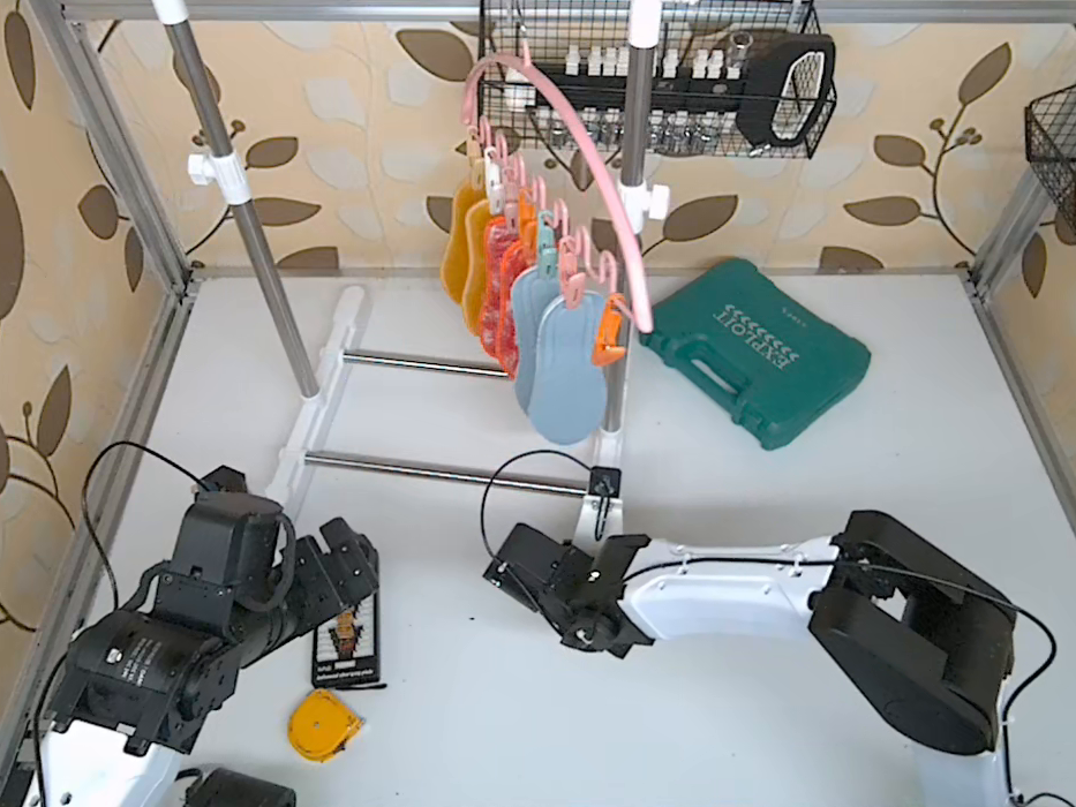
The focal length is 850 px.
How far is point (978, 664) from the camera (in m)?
0.499
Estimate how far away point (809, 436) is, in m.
1.052
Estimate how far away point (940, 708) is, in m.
0.482
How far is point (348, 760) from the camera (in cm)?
82.7
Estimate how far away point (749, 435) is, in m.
1.044
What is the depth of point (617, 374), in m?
0.915
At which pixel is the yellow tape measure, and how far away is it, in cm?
(320, 728), 82.4 cm
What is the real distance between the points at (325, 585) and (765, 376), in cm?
62.3
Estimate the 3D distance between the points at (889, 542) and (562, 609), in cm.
28.3
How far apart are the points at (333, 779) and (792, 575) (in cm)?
53.7
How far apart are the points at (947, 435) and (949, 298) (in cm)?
25.7
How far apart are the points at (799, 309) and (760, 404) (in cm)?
17.4
